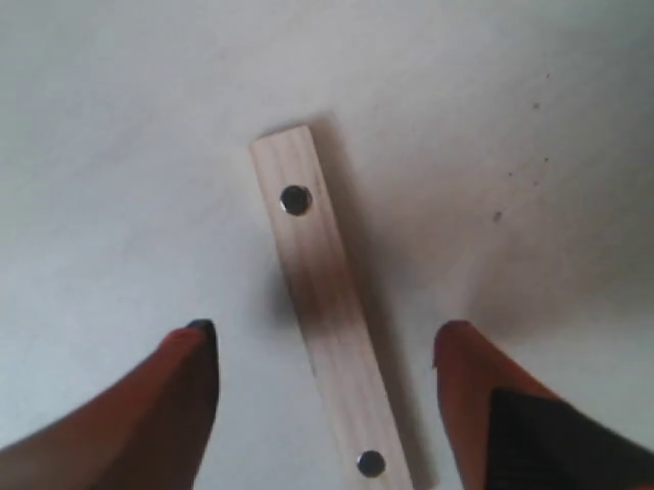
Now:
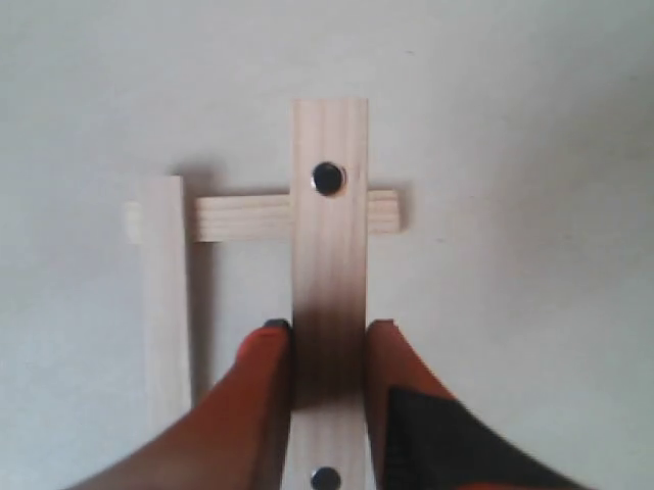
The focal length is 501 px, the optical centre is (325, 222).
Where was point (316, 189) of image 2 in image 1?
moved
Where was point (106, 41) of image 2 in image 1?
out of view
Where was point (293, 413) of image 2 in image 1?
on the gripper
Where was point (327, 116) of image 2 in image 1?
moved
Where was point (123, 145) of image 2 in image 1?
out of view
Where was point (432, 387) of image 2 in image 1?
on the gripper
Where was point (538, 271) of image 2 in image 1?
out of view
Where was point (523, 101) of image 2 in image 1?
out of view
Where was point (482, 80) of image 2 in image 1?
out of view
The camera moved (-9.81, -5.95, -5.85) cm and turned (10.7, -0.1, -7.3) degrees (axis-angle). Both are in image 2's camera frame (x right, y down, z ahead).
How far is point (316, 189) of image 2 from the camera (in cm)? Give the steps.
In image 1: it moved, so can't triangulate
Depth ≈ 10.4 cm
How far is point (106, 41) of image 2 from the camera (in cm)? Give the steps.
In image 1: out of view, so can't triangulate
Depth ≈ 21.1 cm
